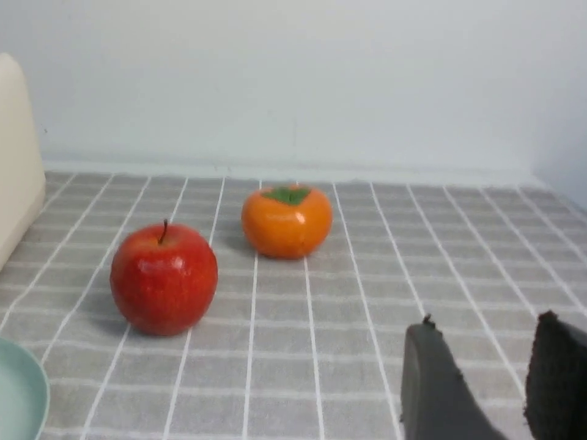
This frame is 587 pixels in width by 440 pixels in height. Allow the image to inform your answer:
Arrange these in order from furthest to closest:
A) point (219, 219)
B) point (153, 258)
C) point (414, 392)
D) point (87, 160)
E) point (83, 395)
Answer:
point (87, 160) > point (219, 219) > point (153, 258) > point (83, 395) > point (414, 392)

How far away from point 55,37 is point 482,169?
590 mm

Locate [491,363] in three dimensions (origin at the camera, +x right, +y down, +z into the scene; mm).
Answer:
(146, 106, 416)

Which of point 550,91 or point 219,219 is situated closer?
point 219,219

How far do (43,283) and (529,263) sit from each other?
0.46 metres

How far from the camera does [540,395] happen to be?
10.7 cm

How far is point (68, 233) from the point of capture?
0.57 metres

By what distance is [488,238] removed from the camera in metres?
0.61

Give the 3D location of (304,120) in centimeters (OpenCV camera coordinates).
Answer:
(1.4, -13.5, 75.0)

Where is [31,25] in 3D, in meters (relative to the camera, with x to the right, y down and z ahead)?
(-0.326, -0.242, 0.684)

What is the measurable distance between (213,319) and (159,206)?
24.1 cm

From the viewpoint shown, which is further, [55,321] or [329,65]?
[329,65]

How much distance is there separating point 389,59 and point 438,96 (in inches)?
3.25

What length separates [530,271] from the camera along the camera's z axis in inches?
21.51

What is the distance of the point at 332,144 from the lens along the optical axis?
2.511 feet

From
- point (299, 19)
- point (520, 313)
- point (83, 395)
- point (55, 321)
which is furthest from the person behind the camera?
point (299, 19)

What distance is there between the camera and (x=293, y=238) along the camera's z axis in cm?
52.3

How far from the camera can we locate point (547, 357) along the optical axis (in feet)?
0.34

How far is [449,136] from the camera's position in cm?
76.7

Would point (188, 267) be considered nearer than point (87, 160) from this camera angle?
Yes

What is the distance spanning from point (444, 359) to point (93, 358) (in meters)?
0.35

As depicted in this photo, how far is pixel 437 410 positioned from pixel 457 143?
0.73 metres

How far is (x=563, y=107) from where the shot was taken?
0.76 m
